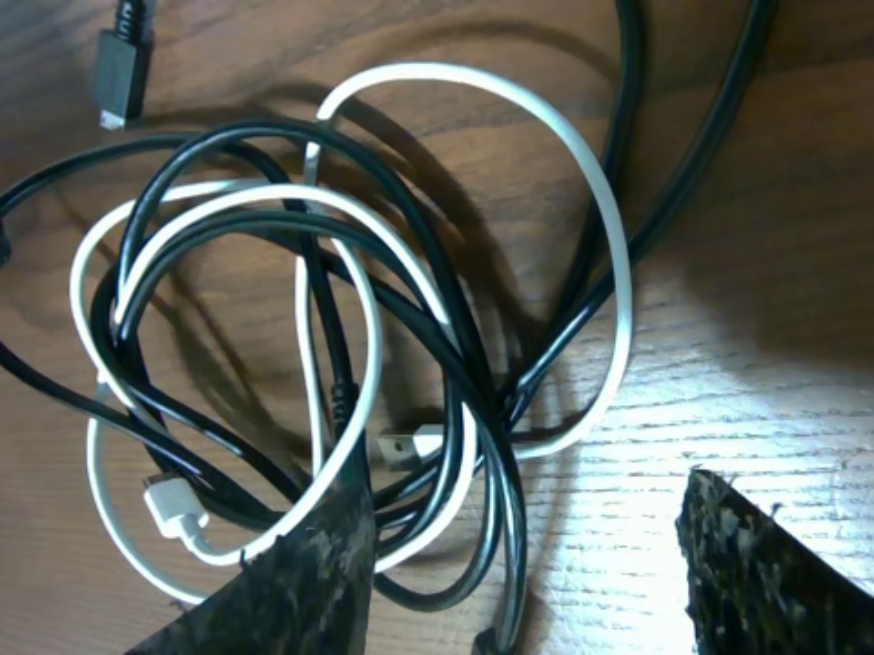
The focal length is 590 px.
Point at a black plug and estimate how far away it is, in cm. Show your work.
Pixel: (124, 42)
Edges: (97, 63), (148, 67)
Size in the image = √((148 − 97)² + (67 − 63)²) = 51 px
Actual size ≈ 1.4 cm
Distance = focal length × actual size / size in the image = 590 × 1.4 / 51 = 16.2 cm
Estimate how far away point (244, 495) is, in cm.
16.9
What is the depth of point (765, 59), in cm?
10.4
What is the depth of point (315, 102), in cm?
14.3
